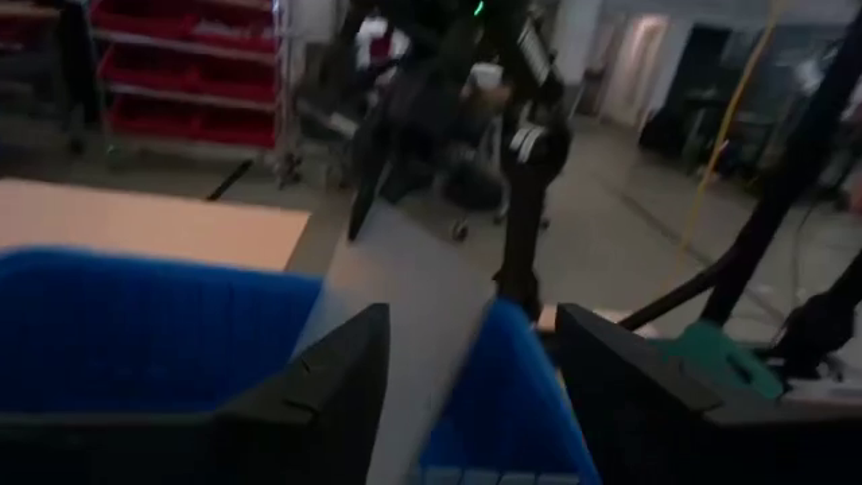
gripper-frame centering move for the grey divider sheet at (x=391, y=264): Left: 4.3 centimetres, down: 6.9 centimetres.
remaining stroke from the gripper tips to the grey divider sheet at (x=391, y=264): 20.5 centimetres.
